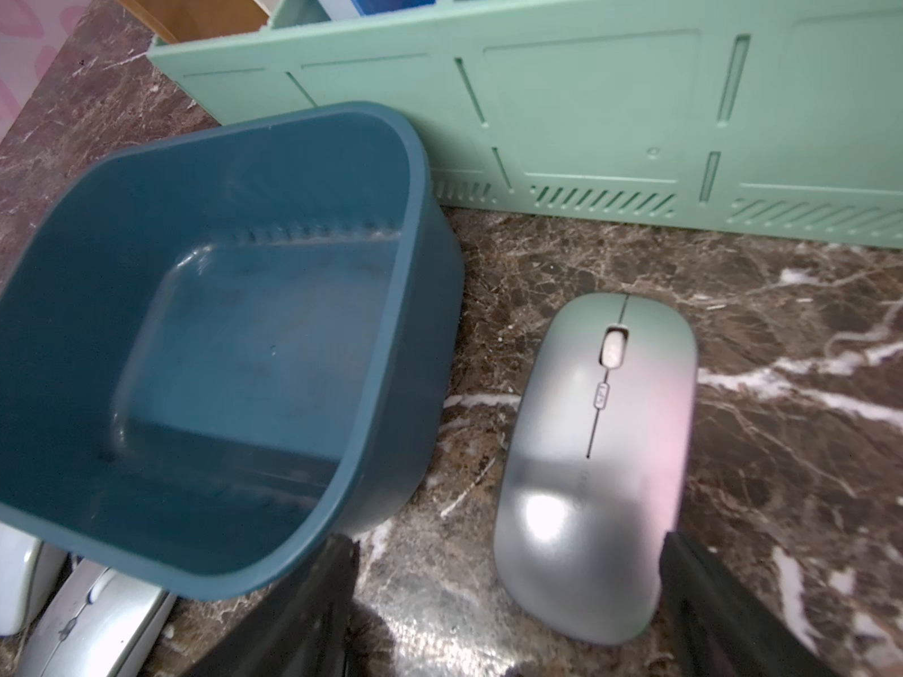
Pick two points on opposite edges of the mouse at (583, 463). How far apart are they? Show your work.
Actual size: about 5.6 cm
Edges: (508, 449), (683, 482)
Apparent size = sqrt((683 - 508)^2 + (482 - 449)^2) = 178 px
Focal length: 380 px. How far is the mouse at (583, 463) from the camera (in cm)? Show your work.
Depth = focal length * actual size / apparent size = 380 * 5.6 / 178 = 12.0 cm
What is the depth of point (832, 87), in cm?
9.5
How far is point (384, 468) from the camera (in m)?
0.119
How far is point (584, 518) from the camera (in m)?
0.119
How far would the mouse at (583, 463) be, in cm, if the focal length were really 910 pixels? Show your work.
Depth = focal length * actual size / apparent size = 910 * 5.6 / 178 = 28.6 cm
